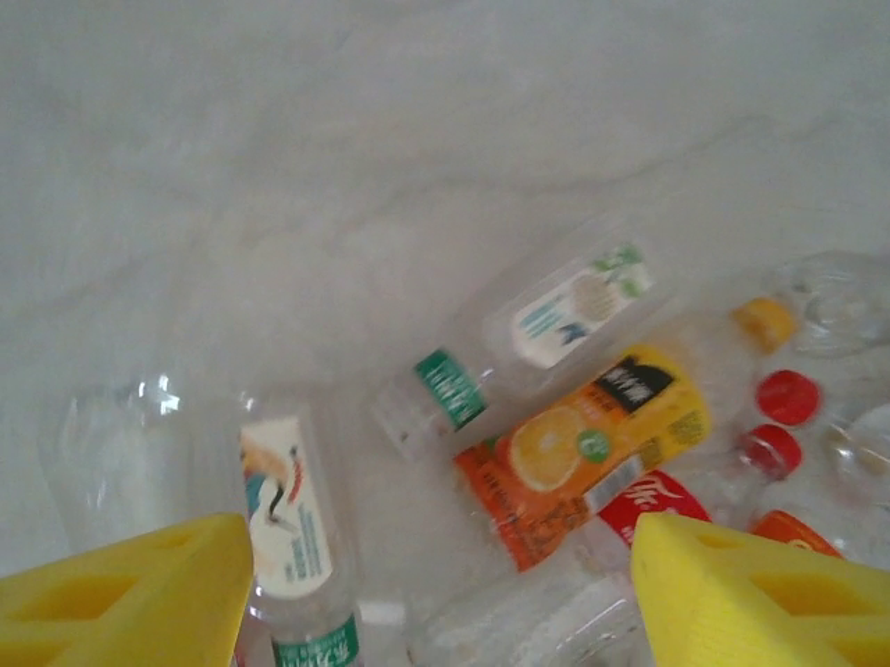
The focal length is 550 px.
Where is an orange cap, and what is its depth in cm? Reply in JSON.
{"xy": [765, 318], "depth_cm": 29.8}
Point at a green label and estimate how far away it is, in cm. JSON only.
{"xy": [440, 371], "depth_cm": 26.4}
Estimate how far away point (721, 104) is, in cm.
34.8
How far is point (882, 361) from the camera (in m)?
0.36
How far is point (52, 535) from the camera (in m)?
0.27
